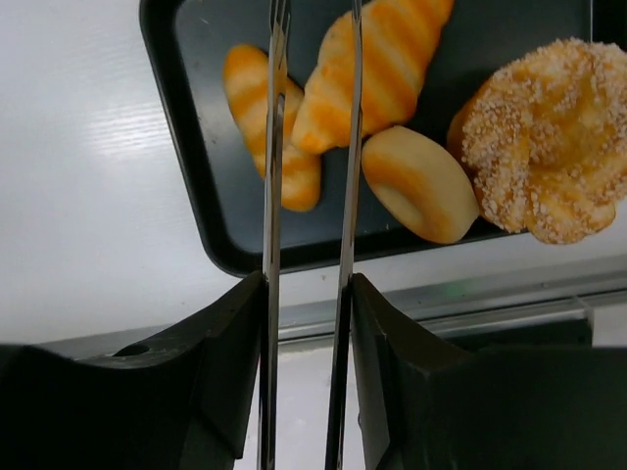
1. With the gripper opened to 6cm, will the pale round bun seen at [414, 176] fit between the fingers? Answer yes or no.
No.
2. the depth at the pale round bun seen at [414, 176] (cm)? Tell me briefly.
It's roughly 24.8cm from the lens.
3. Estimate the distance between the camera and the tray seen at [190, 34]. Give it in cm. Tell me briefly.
Roughly 29.4cm from the viewpoint.
